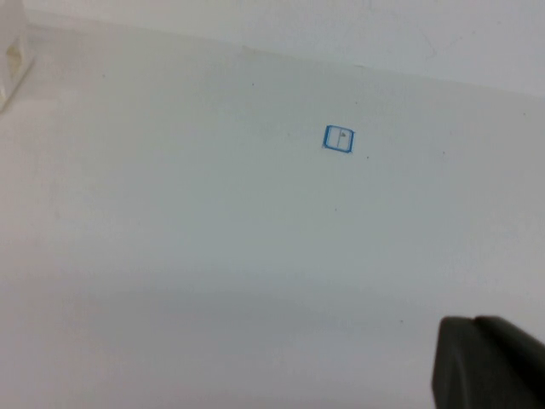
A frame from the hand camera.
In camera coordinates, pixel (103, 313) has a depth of 23 cm.
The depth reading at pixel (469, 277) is 29 cm.
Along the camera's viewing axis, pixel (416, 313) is 26 cm out.
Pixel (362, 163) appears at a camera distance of 34 cm.
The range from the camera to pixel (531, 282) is 29 cm.
